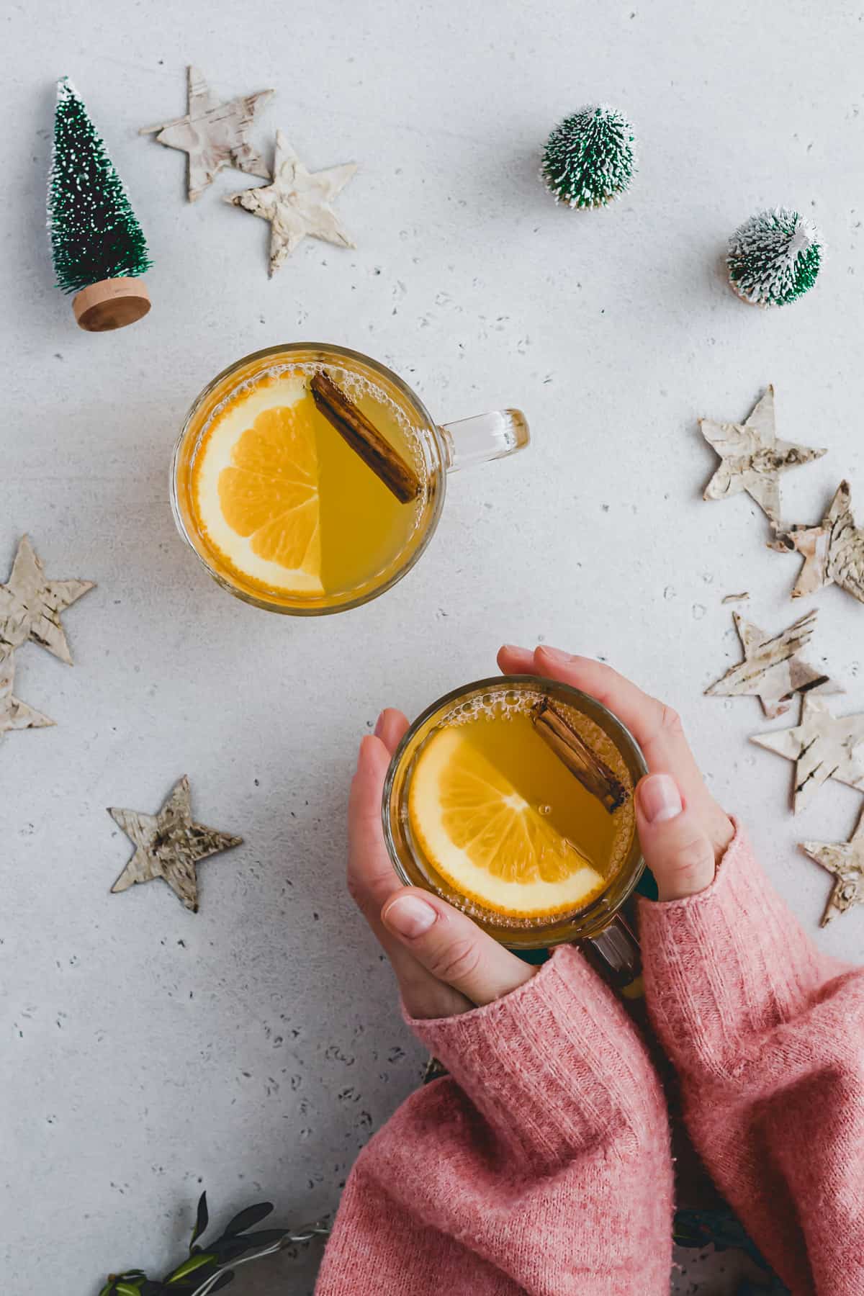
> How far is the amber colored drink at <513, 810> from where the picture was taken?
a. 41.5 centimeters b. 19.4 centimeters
a.
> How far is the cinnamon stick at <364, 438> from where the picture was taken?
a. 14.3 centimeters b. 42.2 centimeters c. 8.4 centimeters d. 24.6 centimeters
b.
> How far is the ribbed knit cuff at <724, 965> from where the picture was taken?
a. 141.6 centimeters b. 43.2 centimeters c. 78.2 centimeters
b.
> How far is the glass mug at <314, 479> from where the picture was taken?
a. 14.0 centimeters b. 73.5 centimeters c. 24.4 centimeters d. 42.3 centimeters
d.
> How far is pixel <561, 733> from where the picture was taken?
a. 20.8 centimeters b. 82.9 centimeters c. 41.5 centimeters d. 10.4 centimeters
c.
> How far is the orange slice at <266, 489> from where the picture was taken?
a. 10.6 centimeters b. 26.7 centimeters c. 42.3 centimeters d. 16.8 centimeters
c.
